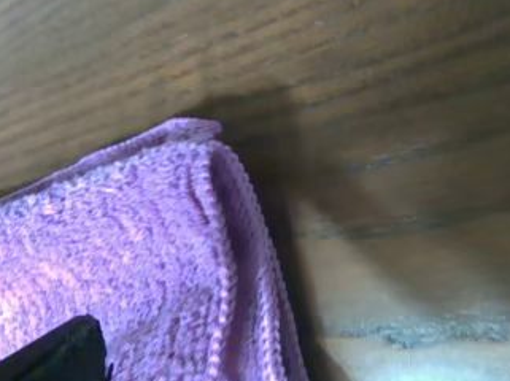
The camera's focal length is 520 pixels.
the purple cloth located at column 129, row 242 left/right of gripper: Left
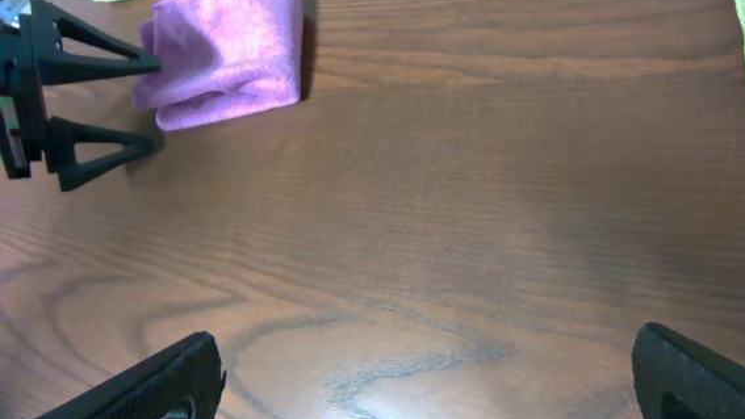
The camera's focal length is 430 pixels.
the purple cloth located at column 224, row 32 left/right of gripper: Left
